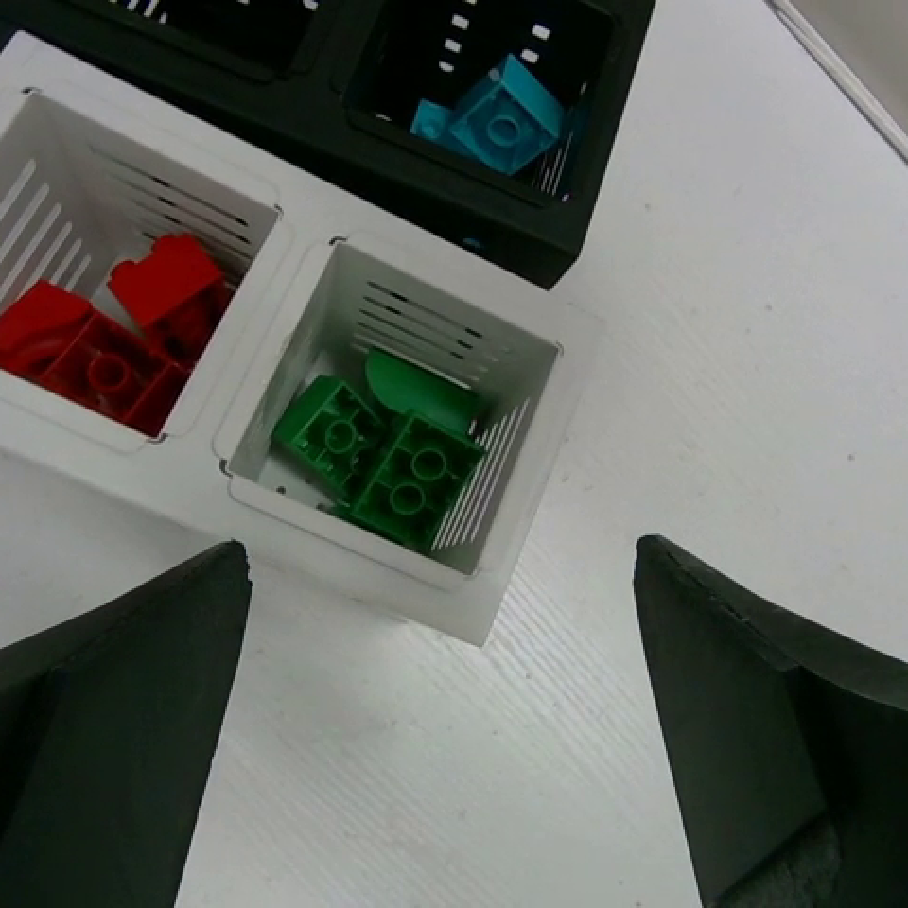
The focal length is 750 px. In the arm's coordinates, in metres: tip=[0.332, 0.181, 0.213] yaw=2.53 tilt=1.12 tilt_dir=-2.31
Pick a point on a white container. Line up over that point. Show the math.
White container: pixel (61, 169)
Where the gripper would land: (394, 578)
Offset right in the picture ≈ -0.103 m
Offset up in the picture ≈ 0.127 m
Picture right, in the arm's axes = (cos(yaw), sin(yaw)) = (cos(2.53), sin(2.53)) = (-0.819, 0.574)
Picture up, in the arm's axes = (-sin(yaw), cos(yaw)) = (-0.574, -0.819)
Move = offset right × picture right + offset up × picture up = -0.103 × (-0.819, 0.574) + 0.127 × (-0.574, -0.819) = (0.011, -0.163) m
New position = tip + move = (0.332, 0.181) + (0.011, -0.163) = (0.343, 0.018) m
Distance to move = √(0.011² + (-0.163)²) = 0.163 m
Lined up before moving (within 0.02 m)? 0.163 ≥ 0.02, so no
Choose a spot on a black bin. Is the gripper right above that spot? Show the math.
Black bin: pixel (322, 84)
Where the gripper would land: (394, 578)
Offset right in the picture ≈ -0.025 m
Offset up in the picture ≈ 0.147 m
Picture right, in the arm's axes = (cos(yaw), sin(yaw)) = (cos(2.53), sin(2.53)) = (-0.819, 0.574)
Picture up, in the arm's axes = (-sin(yaw), cos(yaw)) = (-0.574, -0.819)
Move = offset right × picture right + offset up × picture up = -0.025 × (-0.819, 0.574) + 0.147 × (-0.574, -0.819) = (-0.064, -0.135) m
New position = tip + move = (0.332, 0.181) + (-0.064, -0.135) = (0.268, 0.046) m
Distance to move = √((-0.064)² + (-0.135)²) = 0.149 m
Lined up (within 0.02 m)? 0.149 ≥ 0.02, so no
